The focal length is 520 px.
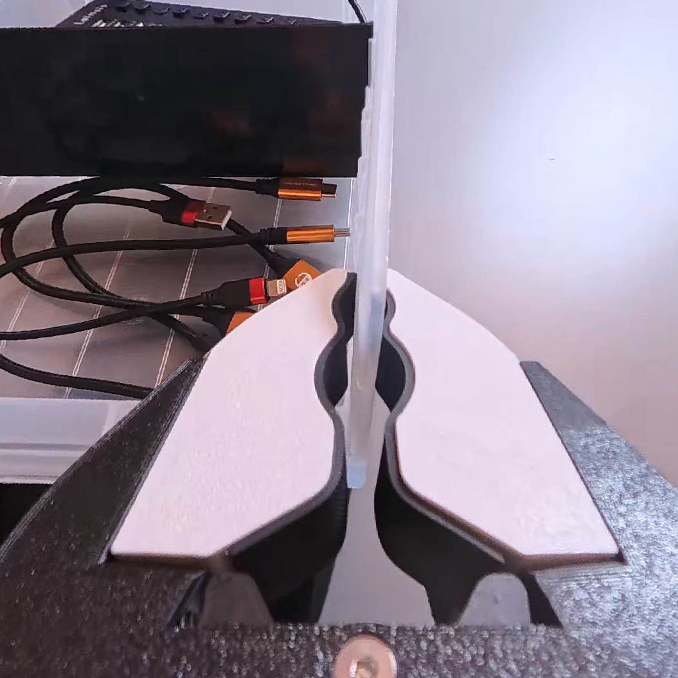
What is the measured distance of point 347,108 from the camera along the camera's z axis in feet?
0.660

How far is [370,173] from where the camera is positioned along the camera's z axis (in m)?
0.130

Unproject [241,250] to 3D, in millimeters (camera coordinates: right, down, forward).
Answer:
(-46, -44, 247)

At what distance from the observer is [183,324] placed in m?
0.222

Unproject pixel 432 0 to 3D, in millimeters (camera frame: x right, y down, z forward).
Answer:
(62, -225, 325)

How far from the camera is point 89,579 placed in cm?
6.5

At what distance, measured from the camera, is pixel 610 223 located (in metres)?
0.252

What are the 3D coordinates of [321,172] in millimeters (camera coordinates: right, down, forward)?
(-8, -78, 234)

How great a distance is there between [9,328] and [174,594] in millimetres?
214

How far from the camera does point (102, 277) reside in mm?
242

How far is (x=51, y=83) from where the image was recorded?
20.7cm

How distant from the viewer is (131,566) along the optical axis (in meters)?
0.066

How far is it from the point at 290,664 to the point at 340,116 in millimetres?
196

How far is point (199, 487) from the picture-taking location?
7.4 centimetres
